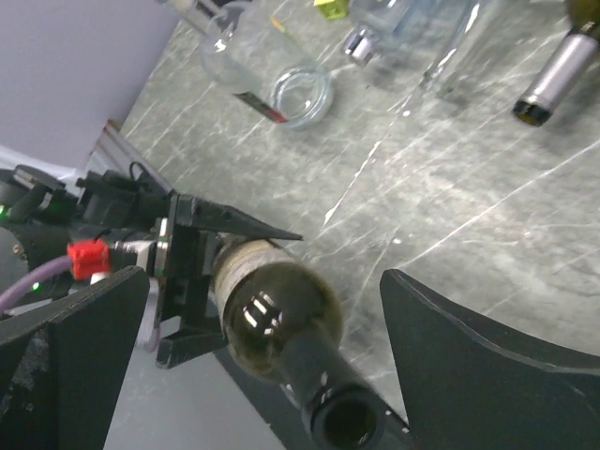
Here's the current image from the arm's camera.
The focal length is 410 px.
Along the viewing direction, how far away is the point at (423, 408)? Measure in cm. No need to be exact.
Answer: Close to 11 centimetres.
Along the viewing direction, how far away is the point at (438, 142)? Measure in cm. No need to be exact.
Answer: Close to 43 centimetres.
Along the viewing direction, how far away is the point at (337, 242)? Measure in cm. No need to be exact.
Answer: Close to 47 centimetres.
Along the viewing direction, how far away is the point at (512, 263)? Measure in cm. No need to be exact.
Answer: Close to 37 centimetres.
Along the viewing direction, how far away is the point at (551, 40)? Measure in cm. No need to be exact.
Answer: Close to 39 centimetres.
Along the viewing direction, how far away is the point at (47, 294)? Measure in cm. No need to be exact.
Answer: Close to 26 centimetres.
